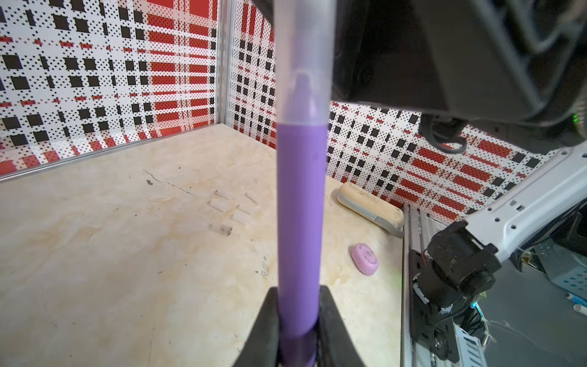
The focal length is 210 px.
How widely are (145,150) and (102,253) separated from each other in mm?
306

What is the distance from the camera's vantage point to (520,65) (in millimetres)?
43

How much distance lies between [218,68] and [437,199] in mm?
825

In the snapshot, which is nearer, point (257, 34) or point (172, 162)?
point (172, 162)

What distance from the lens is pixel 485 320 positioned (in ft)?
1.234

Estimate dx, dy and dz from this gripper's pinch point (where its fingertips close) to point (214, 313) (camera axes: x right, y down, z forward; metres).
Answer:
(-0.113, 0.120, 0.188)

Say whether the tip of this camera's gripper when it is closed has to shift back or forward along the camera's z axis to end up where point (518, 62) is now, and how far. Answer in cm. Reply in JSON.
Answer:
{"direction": "back", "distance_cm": 5.3}

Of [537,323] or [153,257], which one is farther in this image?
[537,323]

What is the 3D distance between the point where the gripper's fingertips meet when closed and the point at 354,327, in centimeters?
28.7

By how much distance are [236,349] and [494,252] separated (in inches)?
14.53

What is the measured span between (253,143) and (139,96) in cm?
33.3

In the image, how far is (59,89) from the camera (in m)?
0.421

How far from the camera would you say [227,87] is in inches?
30.38

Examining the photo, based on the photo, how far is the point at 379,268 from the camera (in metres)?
0.421

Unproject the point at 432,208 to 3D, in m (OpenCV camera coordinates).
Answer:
(0.420, 0.077, 0.637)

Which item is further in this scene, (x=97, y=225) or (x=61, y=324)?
(x=97, y=225)

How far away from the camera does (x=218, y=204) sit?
1.468ft

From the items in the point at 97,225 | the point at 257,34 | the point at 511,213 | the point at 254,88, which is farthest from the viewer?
the point at 254,88

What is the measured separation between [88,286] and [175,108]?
0.533 metres

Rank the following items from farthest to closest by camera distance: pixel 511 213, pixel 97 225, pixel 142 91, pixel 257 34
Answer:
pixel 257 34, pixel 142 91, pixel 97 225, pixel 511 213

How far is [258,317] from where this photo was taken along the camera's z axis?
0.208ft

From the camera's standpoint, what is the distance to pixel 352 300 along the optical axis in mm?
351

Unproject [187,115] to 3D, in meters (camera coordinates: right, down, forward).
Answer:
(-0.373, -0.213, 0.706)

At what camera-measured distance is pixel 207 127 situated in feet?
2.531

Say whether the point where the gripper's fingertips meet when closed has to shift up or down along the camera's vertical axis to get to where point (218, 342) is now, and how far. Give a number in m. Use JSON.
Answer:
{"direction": "down", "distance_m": 0.139}

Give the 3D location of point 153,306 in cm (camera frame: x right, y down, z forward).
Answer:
(-18.9, 15.5, 27.2)

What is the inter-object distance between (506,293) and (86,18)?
3.375 feet
